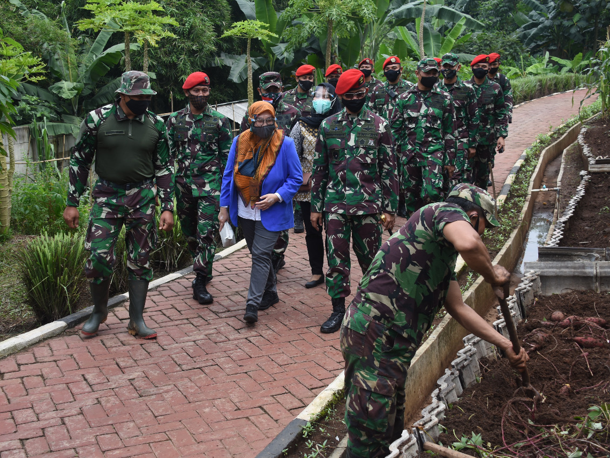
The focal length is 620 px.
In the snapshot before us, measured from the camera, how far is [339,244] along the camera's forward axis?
5554mm

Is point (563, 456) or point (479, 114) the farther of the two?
point (479, 114)

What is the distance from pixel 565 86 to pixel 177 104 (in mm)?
20612

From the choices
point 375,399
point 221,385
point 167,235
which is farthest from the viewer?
point 167,235

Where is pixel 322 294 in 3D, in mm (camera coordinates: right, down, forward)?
(187, 713, 6771)

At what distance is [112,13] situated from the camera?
430 inches

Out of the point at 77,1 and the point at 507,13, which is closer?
the point at 77,1

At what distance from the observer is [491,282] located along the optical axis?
3178mm

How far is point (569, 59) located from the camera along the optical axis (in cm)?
3651

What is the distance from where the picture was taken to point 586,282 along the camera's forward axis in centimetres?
609

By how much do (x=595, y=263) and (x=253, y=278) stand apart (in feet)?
11.0

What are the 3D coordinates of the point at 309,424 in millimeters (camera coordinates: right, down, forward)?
(32, 1289, 4080)

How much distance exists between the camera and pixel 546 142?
15635 millimetres

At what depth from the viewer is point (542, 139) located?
15696mm

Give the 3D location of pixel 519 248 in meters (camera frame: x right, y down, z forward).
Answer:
(3.04, 0.28, 8.81)

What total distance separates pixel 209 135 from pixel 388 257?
12.1 feet

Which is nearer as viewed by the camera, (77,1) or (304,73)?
(304,73)

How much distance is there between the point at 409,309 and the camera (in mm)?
3286

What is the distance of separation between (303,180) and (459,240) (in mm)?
3949

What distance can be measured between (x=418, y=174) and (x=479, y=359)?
3.64 meters

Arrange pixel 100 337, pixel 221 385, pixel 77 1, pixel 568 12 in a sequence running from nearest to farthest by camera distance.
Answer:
pixel 221 385 → pixel 100 337 → pixel 77 1 → pixel 568 12

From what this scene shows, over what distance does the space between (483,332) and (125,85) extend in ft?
11.9

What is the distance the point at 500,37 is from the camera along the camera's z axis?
102ft
